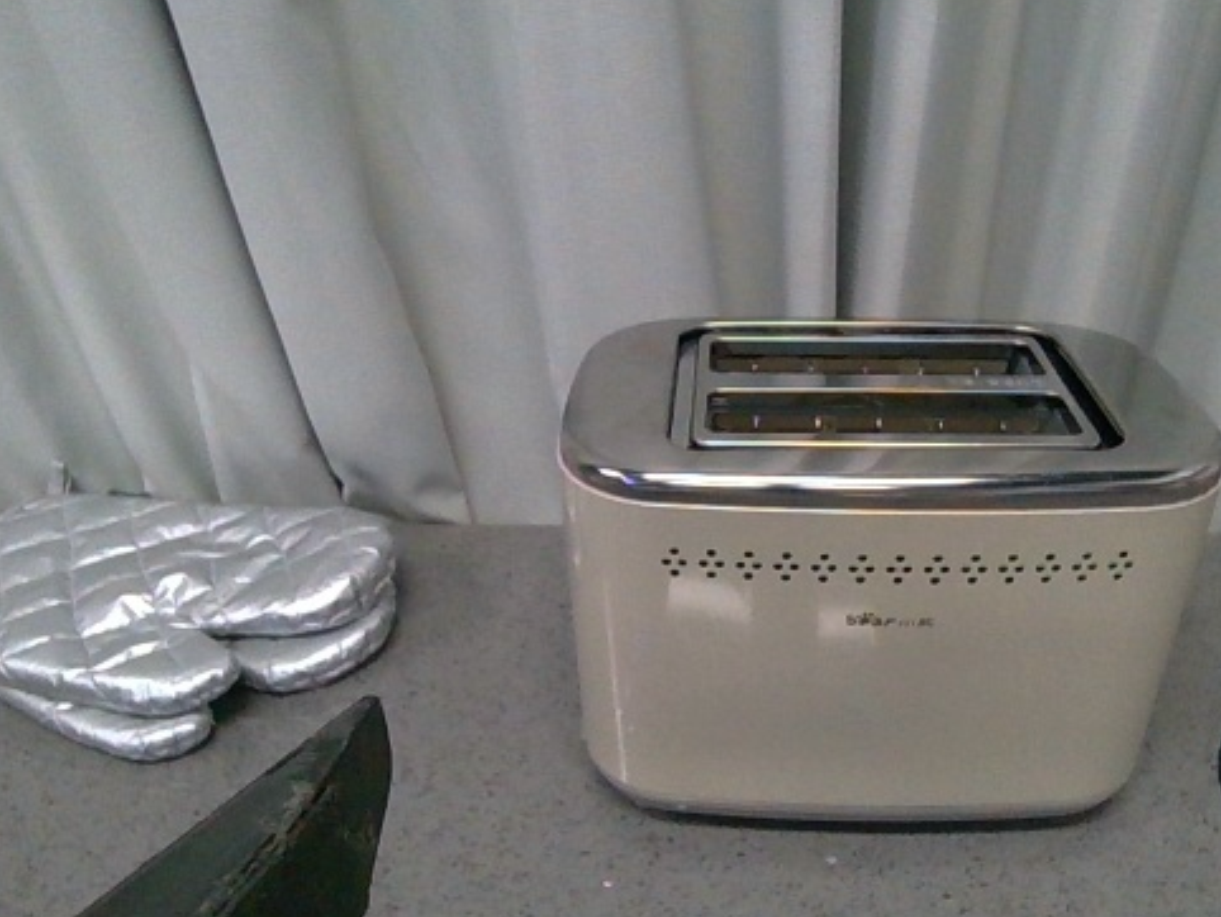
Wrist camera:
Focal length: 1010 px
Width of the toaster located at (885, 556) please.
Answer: roughly 0.230 meters
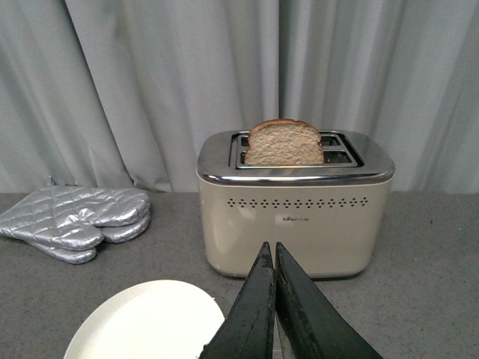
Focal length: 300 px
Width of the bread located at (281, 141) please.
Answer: roughly 0.058 meters
